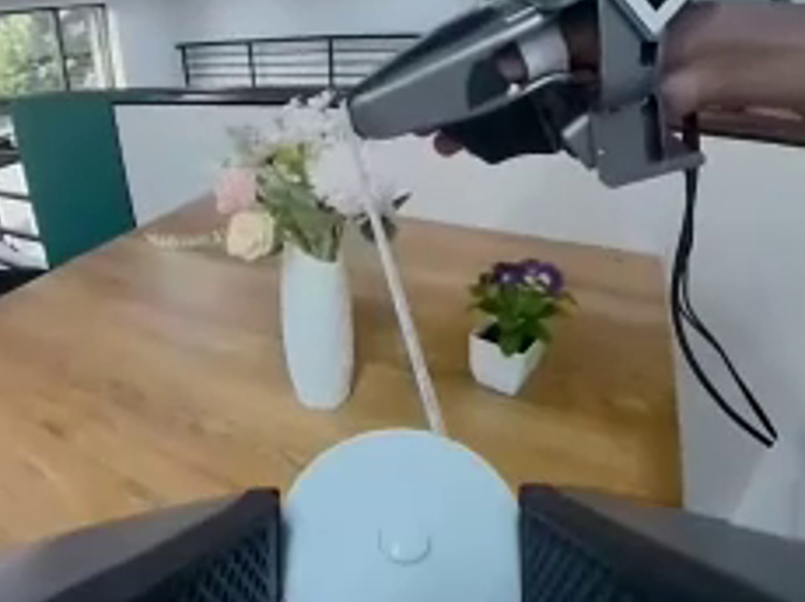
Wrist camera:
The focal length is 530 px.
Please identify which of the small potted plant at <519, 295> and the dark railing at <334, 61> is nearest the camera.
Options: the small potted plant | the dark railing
the small potted plant
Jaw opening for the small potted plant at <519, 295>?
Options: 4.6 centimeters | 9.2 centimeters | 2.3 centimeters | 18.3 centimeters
9.2 centimeters
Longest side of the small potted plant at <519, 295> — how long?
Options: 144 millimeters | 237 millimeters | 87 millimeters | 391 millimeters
144 millimeters
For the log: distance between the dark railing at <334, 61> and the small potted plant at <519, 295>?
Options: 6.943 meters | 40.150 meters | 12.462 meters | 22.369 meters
6.943 meters
